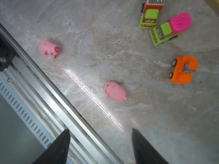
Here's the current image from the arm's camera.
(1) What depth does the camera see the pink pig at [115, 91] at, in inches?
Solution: 7 in
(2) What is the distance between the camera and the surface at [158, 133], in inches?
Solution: 8 in
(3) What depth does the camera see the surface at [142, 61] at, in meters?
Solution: 0.19 m
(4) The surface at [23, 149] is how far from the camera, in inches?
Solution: 9 in
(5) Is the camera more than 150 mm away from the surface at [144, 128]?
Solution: yes
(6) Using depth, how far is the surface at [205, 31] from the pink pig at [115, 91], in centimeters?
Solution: 19 cm
